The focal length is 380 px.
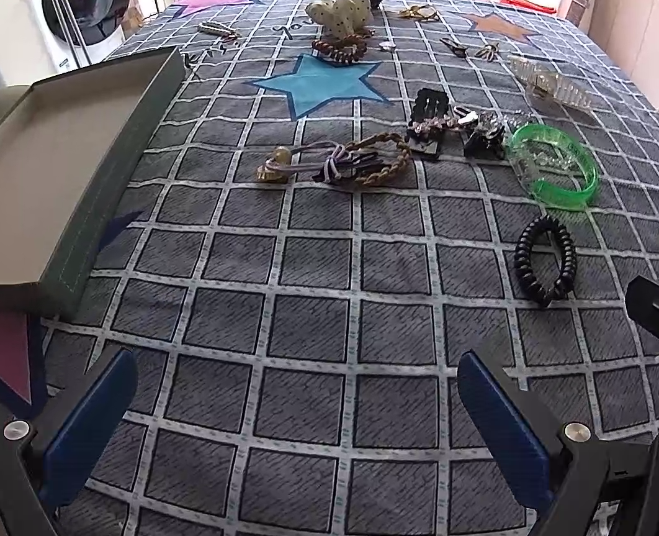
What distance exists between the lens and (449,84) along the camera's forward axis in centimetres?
32.4

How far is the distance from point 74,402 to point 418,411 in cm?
13.6

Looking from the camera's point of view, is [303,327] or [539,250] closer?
[303,327]

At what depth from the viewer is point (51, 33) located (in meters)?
1.09

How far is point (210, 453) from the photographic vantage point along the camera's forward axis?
0.15 meters

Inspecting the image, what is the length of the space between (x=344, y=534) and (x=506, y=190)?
0.22 meters

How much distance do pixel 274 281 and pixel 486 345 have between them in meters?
0.11

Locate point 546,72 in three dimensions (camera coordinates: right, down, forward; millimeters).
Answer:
(218, -183, 297)

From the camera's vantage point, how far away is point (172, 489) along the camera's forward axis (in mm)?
136

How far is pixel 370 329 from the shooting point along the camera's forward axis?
18.4cm

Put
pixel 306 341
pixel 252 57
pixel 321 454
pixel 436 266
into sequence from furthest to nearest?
pixel 252 57, pixel 436 266, pixel 306 341, pixel 321 454

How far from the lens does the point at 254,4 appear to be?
50.3 cm

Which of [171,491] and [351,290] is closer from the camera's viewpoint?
[171,491]

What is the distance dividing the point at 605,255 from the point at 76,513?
0.33 m

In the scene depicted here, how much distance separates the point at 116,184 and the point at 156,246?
0.195 ft

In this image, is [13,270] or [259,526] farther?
[13,270]

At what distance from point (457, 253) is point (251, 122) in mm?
190

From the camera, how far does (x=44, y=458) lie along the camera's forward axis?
56 mm

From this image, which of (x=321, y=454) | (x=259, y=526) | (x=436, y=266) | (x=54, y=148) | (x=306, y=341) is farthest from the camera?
(x=54, y=148)

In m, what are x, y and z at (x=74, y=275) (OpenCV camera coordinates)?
(-0.144, 0.007, 0.183)

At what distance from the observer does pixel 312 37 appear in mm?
393

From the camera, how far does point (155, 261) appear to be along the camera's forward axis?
0.21m

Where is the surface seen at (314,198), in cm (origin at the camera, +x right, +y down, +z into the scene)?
(-0.9, -4.3, 23.5)
